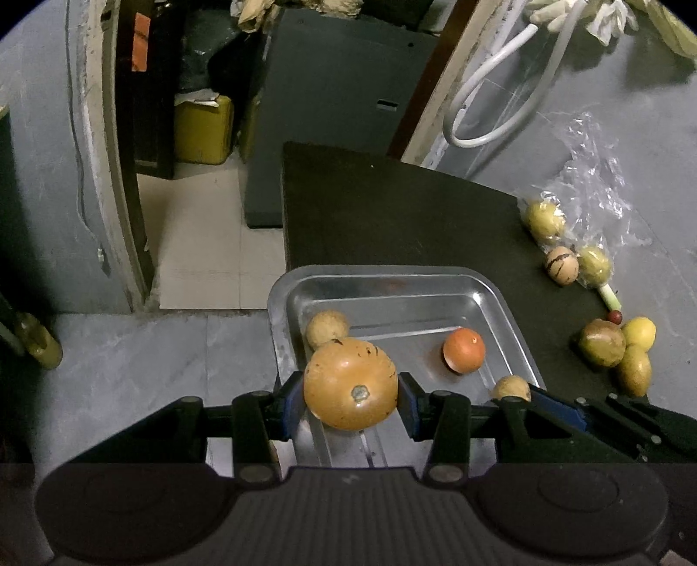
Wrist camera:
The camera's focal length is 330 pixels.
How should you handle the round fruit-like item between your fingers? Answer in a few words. Grip gently, lower it slowly
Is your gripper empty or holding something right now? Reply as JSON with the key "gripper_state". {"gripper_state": "holding something"}
Determine whether the point at (x=427, y=416) or the shiny rectangular metal tray at (x=500, y=300) is closer to the camera. Tell me briefly. the point at (x=427, y=416)
What's the depth of the dark desk at (x=392, y=217) in this frame? Tell me briefly. About 12 inches from the camera.
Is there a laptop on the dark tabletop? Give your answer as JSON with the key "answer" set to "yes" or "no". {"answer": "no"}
